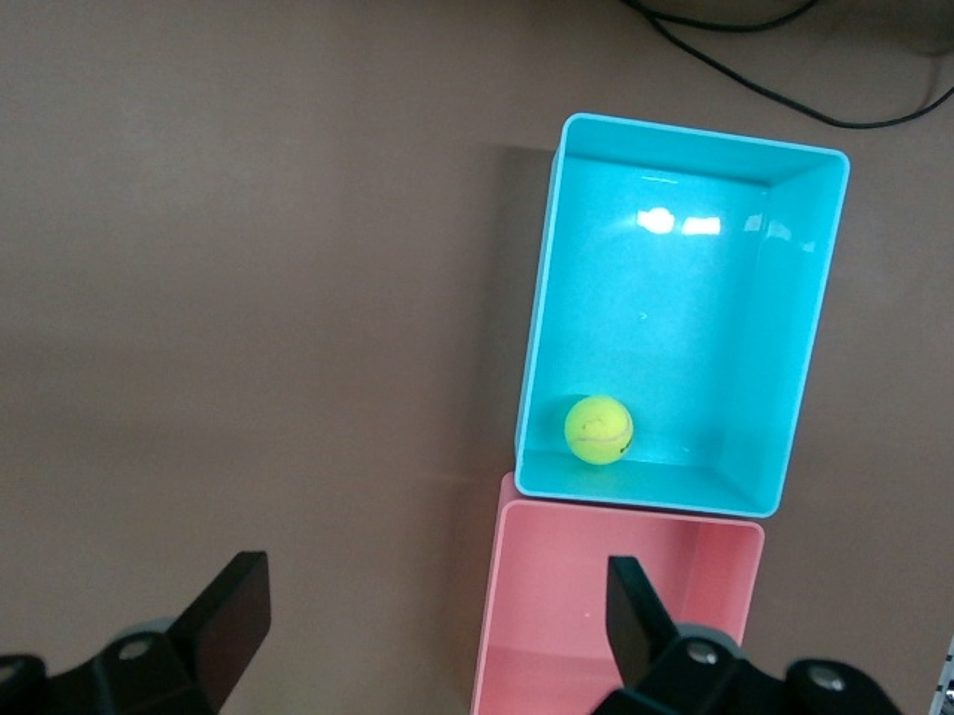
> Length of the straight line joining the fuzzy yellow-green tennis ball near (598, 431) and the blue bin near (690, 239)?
They're about 216 mm apart.
